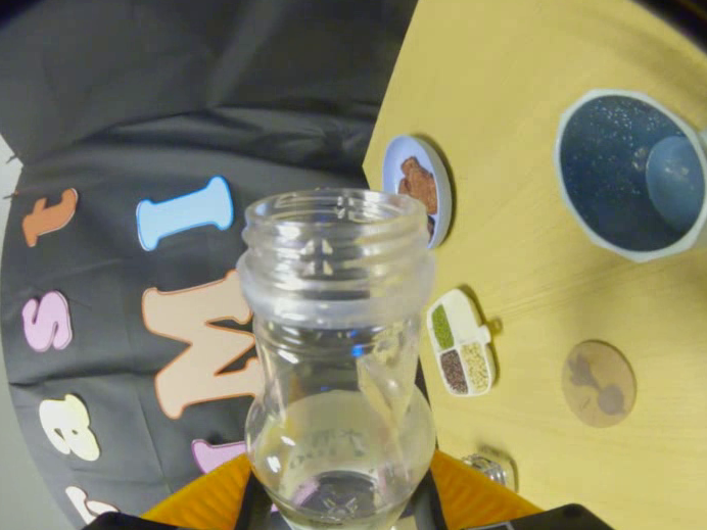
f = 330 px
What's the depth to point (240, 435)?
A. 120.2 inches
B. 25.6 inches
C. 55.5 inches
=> B
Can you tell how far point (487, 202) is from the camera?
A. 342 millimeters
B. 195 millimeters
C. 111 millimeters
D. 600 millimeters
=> A
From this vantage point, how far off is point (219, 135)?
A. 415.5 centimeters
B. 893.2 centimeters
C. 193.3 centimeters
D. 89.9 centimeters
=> D
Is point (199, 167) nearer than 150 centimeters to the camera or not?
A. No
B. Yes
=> B
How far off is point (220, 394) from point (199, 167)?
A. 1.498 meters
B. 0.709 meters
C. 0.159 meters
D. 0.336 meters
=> B
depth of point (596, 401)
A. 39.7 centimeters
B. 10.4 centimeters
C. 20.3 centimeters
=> C
